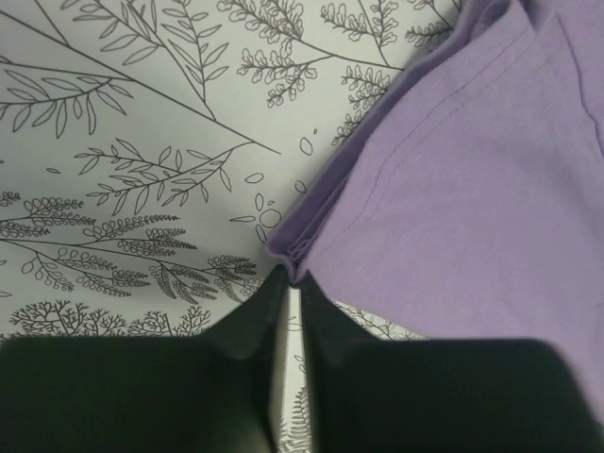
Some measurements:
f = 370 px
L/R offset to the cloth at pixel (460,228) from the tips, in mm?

right: 79 millimeters

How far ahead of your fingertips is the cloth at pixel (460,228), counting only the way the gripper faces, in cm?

3.1 centimeters

